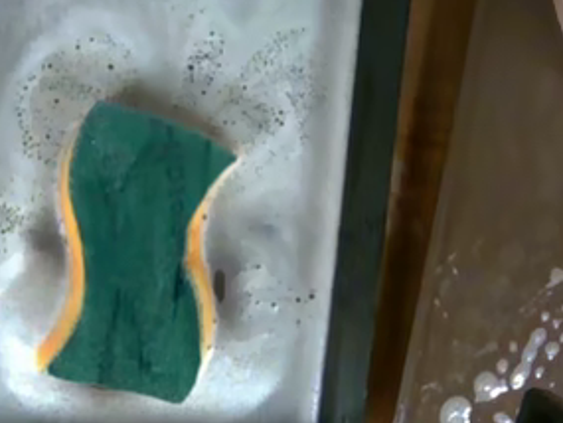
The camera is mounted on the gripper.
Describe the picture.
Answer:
A green and yellow sponge with curved sides lies on a pale, sudsy surface, beside a brownish area with some bubbles.
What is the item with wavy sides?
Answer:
A sponge
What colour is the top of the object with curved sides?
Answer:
Dark green
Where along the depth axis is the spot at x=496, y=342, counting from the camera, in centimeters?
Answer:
The spot at x=496, y=342 has a depth from the camera of 33.9cm.
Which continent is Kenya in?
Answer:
Kenya is in Africa.
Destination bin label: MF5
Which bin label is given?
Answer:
MF5
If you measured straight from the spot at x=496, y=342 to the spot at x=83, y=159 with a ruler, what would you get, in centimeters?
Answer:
The Euclidean distance from the spot at x=496, y=342 to the spot at x=83, y=159 measures 22.5cm.
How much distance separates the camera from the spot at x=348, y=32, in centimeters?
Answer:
In camera coordinates, the spot at x=348, y=32 has a depth of 30.4cm.
